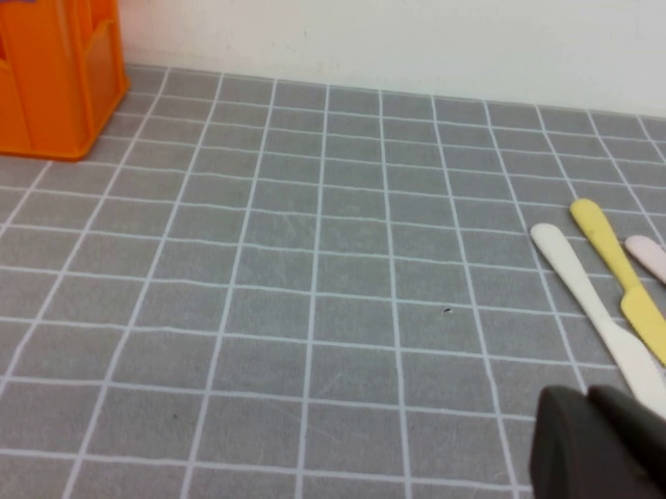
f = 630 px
Let me check the distance from the spot at <148, 177> to the spot at <75, 62>. (Unit: cm) No need to be exact.
The distance of the spot at <148, 177> from the spot at <75, 62> is about 8 centimeters.
The spot at <479, 18> from the spot at <53, 64>, distance, in cm? No need to be exact.
Going straight from the spot at <479, 18> to the spot at <53, 64> covers 33 centimeters.
How far away from the viewer does the spot at <148, 177> sit, in cm? No need to be exact.
The camera depth at the spot at <148, 177> is 43 centimeters.
